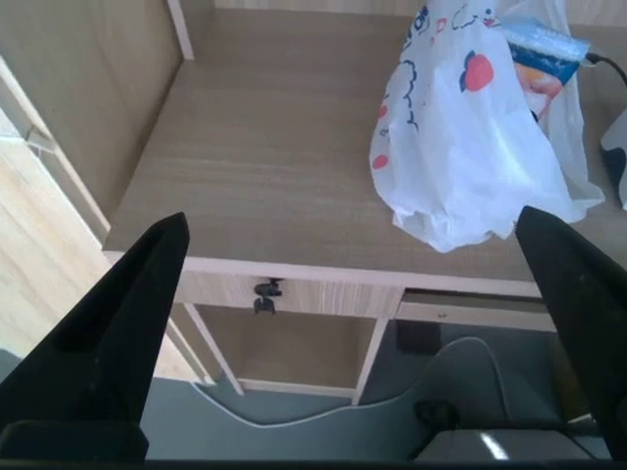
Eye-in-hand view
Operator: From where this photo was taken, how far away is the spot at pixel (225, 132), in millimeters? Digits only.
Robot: 539
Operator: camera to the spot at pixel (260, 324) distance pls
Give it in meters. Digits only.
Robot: 1.012
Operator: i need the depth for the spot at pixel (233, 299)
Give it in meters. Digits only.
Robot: 0.536
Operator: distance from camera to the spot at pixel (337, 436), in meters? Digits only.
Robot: 0.991
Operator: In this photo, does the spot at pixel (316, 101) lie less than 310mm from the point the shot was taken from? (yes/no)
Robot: No.
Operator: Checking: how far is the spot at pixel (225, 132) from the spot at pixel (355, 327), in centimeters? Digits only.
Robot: 61.8
